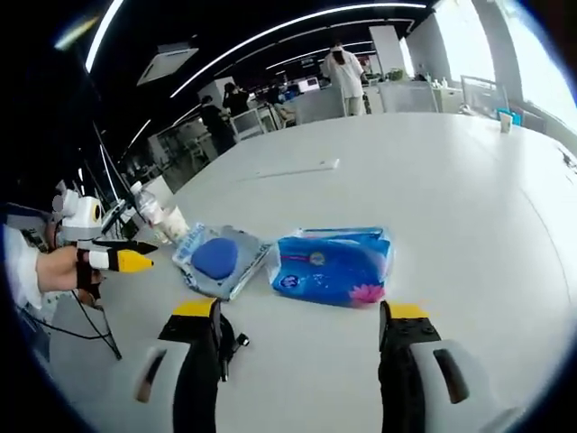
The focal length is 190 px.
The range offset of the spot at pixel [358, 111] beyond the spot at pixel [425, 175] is 1.89 meters.
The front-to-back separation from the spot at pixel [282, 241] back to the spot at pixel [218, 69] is 3.51 meters.
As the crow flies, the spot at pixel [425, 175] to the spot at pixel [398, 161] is 0.08 meters.
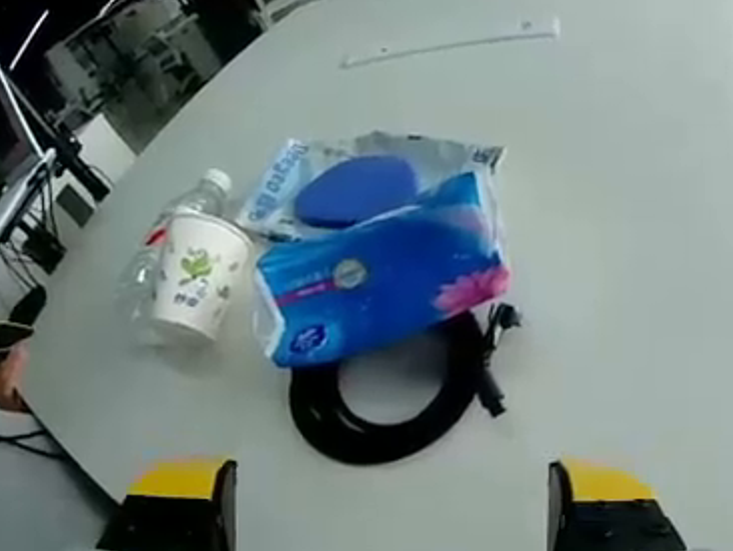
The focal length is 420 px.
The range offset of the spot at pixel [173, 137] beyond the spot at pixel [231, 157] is 0.19 meters.
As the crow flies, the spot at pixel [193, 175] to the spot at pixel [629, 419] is 0.54 meters.
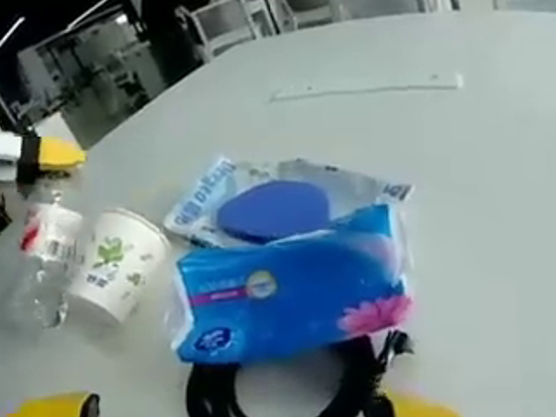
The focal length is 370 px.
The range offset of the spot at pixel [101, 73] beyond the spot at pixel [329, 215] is 4.11 meters.
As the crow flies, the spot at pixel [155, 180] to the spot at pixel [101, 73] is 4.88 meters.
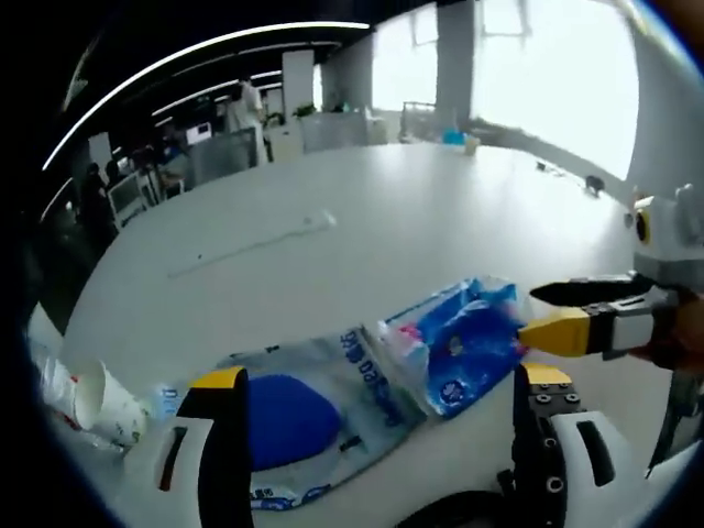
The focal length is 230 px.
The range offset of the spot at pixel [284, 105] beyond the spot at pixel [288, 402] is 3.73 meters.
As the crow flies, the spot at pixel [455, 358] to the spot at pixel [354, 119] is 1.54 meters.
